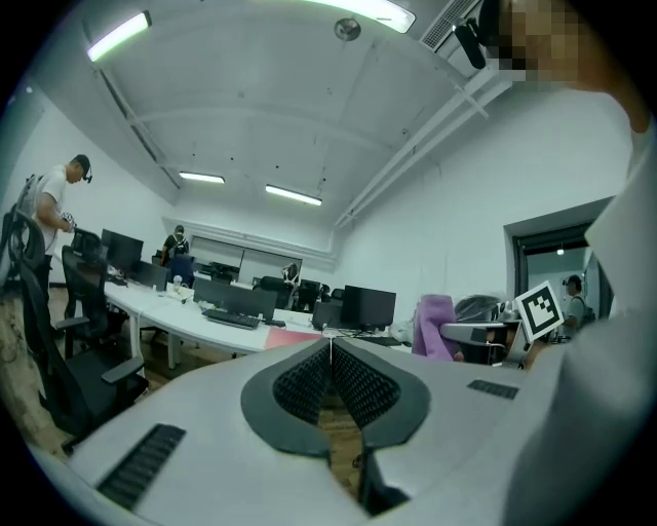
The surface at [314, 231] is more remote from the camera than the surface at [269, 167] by 4.5 ft.
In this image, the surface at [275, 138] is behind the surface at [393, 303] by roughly 2.2 ft.
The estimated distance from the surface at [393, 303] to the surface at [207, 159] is 15.4 ft.
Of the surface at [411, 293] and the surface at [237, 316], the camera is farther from the surface at [411, 293].
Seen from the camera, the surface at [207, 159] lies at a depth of 8.8 ft.
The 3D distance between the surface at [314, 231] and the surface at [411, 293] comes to 10.7 ft.
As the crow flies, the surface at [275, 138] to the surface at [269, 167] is 2.8 ft.
